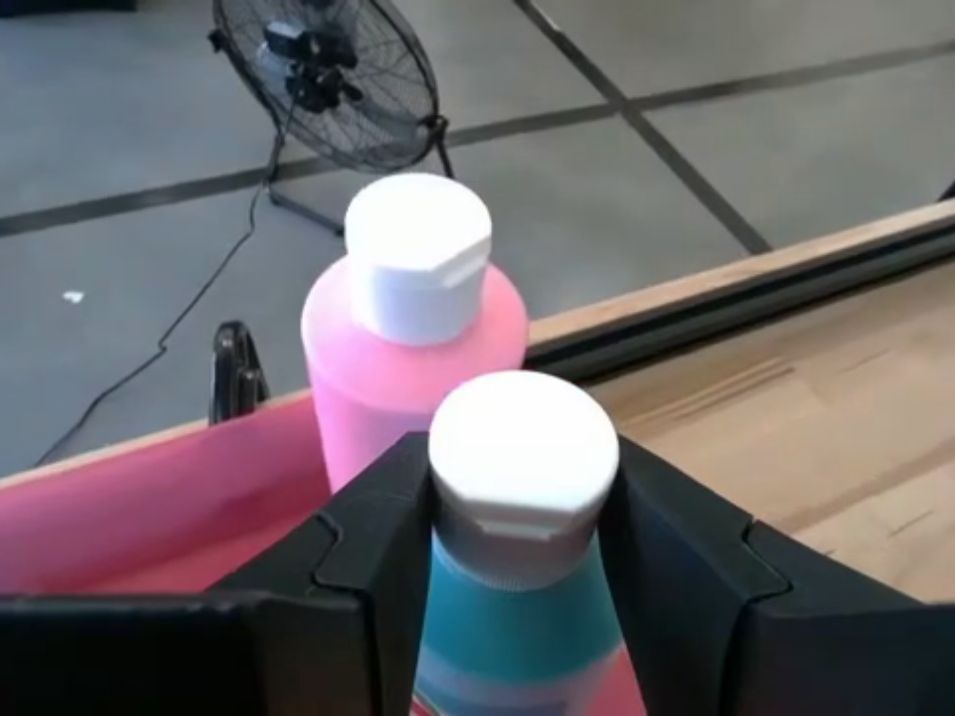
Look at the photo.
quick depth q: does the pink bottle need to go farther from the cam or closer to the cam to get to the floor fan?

Farther

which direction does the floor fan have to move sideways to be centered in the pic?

Right

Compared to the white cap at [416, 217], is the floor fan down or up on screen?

Up

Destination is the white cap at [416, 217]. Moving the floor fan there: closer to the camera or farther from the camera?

Closer

